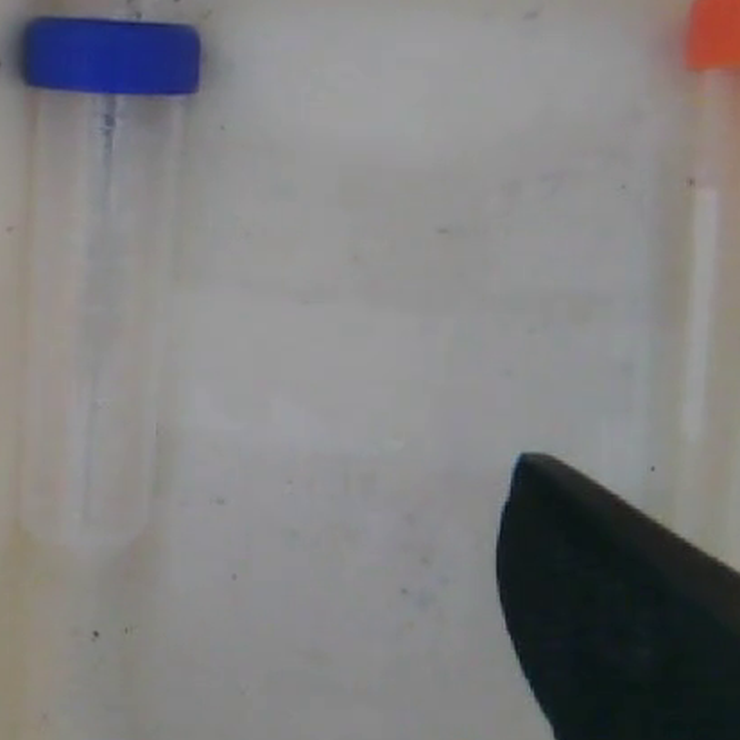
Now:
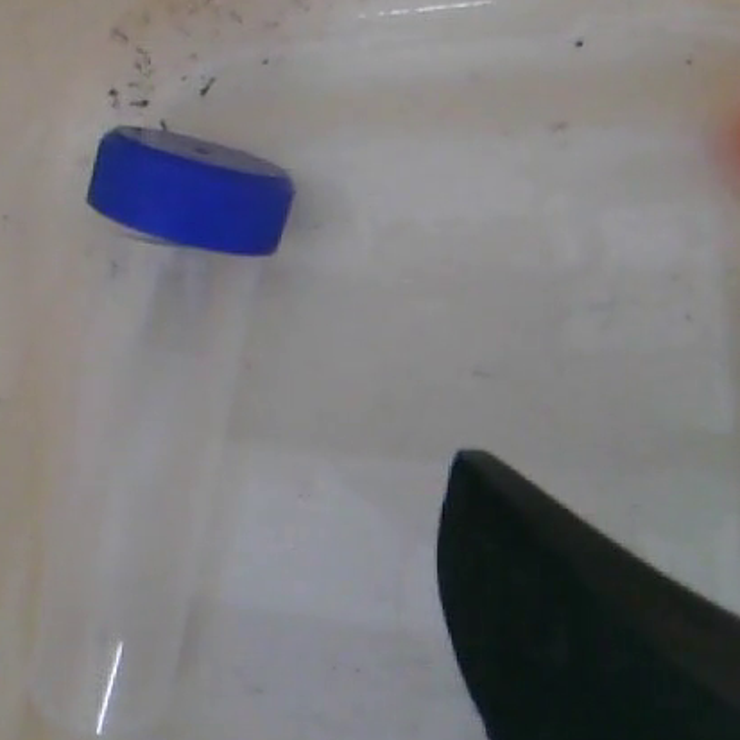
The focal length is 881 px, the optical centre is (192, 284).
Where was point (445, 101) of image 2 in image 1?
out of view
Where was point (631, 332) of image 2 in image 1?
[575, 200]
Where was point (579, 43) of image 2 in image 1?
out of view
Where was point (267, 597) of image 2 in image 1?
[238, 425]
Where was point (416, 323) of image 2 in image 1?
[390, 186]
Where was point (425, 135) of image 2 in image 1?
[413, 15]
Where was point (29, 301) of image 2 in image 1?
[42, 144]
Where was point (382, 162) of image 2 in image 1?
[372, 37]
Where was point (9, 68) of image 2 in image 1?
out of view
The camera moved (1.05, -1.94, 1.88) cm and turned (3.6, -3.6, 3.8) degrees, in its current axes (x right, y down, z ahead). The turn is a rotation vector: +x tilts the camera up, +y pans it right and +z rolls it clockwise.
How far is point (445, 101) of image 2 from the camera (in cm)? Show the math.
Match in image 1: out of view, so can't triangulate
Depth by eye ≈ 16.1 cm
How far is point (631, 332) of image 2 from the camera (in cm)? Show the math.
Match in image 1: (575, 200)
Lens distortion: small
Corrected for the turn = (575, 200) rotated by (-3.6, 3.6, -3.8) degrees = (636, 226)
Parallax in y = 226 - 332 = -106 px
Pixels from centre = 226 - 284 = -58 px
Depth = (focal length * move down - pixels from centre * move ahead) / parallax = (881 * (-1.94) - (-58) * 1.88) / (-106) = (-1709.14 - (-109.04)) / (-106) = -1600.1 / (-106) = 15.1 cm
